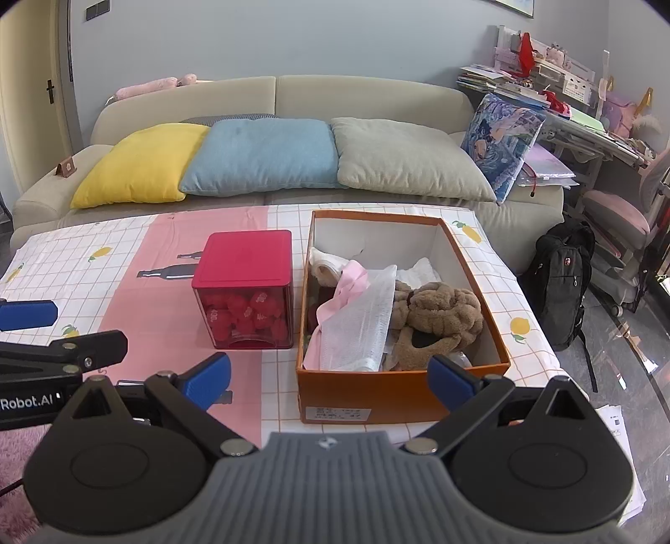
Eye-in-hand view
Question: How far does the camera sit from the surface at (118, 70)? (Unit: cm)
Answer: 112.7 cm.

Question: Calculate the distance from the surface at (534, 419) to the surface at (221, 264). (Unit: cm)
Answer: 37.2 cm.

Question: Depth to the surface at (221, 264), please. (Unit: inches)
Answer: 14.8 in.

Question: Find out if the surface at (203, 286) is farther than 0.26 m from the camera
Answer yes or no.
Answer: Yes.

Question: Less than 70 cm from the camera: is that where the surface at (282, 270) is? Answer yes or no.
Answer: Yes.

